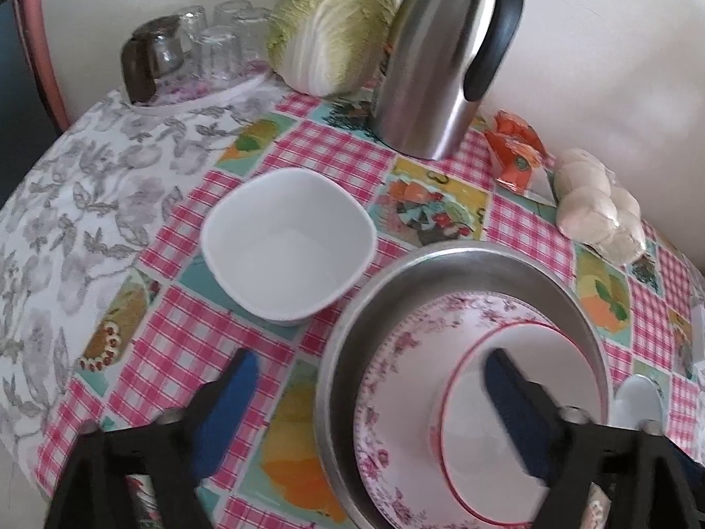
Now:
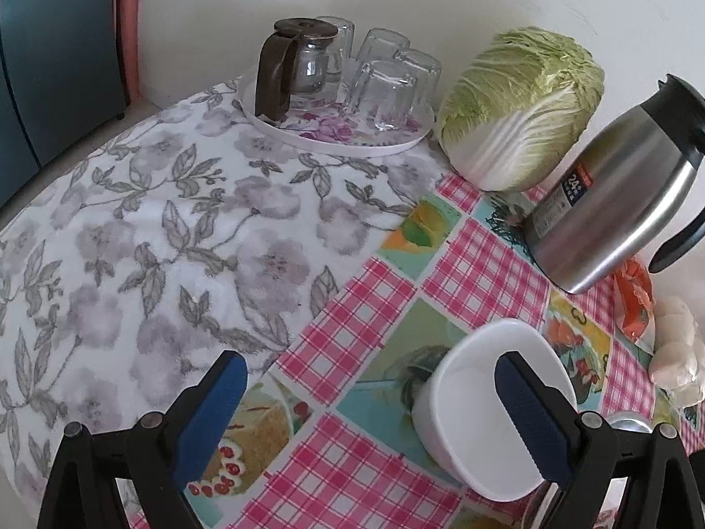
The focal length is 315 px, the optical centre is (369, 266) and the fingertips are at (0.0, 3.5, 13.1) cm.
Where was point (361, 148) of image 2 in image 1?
[209, 98]
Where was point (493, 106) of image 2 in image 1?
[289, 25]
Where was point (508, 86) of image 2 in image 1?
[293, 4]
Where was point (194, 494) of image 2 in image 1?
[91, 371]
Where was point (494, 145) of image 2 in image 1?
[302, 54]
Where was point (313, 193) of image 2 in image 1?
[171, 142]
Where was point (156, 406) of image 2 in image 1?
[71, 314]
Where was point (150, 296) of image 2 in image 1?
[67, 245]
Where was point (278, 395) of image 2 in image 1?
[139, 280]
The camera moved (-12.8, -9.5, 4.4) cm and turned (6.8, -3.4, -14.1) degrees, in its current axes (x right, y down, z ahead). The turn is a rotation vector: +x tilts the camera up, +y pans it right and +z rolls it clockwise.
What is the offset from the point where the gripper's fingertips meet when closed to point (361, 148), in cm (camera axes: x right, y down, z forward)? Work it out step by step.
Same point in image 1: (209, 98)
Lens distortion: too large to triangulate
Estimated depth ≈ 32.7 cm
Right of the camera ≈ -0.8 cm
Down from the camera ≈ -12.9 cm
Offset = (right, down, depth) - fingertips = (-0.8, -12.9, 32.7) - (0.0, 3.5, 13.1) = (-0.8, -16.4, 19.6) cm
Would closing now pinch that exact spot? no
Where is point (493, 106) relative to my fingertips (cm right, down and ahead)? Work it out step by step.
Same point in image 1: (289, 25)
Lens distortion: too large to triangulate
Estimated depth ≈ 26.0 cm
Right of the camera ≈ 12.1 cm
Down from the camera ≈ -15.5 cm
Offset = (right, down, depth) - fingertips = (12.1, -15.5, 26.0) - (0.0, 3.5, 13.1) = (12.1, -19.0, 12.9) cm
Would closing now pinch that exact spot? no
